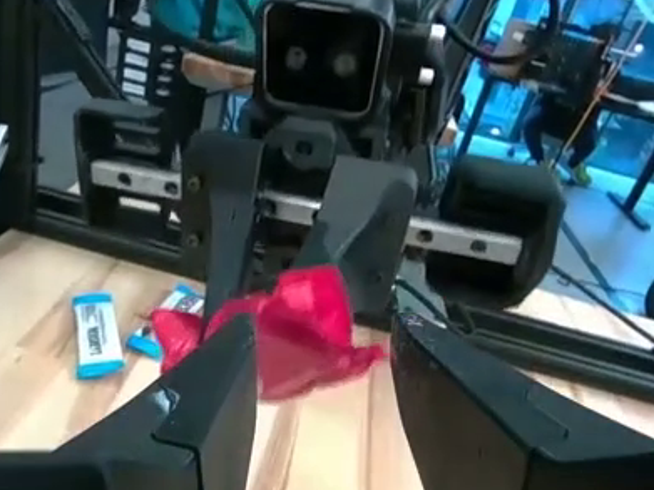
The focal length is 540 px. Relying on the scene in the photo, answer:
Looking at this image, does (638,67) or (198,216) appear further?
(638,67)

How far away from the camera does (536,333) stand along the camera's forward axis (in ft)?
1.917

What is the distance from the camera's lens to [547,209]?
0.646 ft

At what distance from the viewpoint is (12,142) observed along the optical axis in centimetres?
47.9

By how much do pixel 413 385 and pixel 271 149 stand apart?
13.5 centimetres

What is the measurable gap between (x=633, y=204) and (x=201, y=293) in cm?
439.6

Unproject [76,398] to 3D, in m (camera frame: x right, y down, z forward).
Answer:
(-0.173, 0.106, 0.361)

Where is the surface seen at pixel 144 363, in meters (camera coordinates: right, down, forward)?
(-0.141, 0.091, 0.409)

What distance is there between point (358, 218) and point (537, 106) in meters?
4.151

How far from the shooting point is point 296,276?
0.411ft

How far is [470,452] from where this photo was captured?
7.5 cm

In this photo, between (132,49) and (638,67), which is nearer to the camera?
(132,49)

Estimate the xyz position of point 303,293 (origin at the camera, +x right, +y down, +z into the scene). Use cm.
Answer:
(-0.5, 1.1, 12.1)

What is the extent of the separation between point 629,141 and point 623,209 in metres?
0.514

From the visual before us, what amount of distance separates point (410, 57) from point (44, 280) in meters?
0.390

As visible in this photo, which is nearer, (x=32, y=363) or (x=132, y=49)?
(x=32, y=363)

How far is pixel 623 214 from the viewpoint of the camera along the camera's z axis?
4.211 meters

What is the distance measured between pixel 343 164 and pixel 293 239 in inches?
1.87

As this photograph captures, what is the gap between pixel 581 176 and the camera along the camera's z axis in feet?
14.193

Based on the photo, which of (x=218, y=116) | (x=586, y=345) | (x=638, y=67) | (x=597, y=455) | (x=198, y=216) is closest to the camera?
(x=597, y=455)

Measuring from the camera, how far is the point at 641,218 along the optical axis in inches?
162.49

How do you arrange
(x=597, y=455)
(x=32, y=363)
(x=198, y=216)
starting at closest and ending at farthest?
(x=597, y=455), (x=198, y=216), (x=32, y=363)

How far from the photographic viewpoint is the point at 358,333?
0.519 meters
